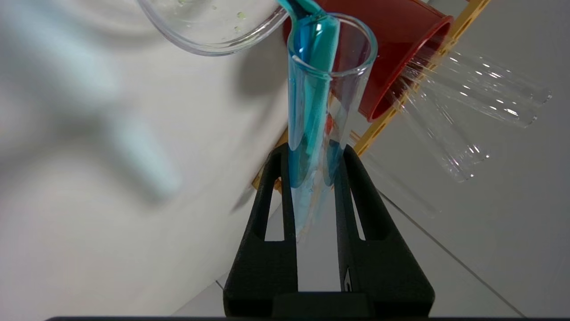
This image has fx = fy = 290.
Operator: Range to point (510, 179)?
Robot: 431 millimetres
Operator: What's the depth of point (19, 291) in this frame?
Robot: 185 millimetres
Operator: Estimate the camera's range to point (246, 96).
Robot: 236 millimetres
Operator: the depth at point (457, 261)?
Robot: 491 millimetres
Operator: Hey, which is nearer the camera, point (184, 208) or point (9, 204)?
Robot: Point (9, 204)
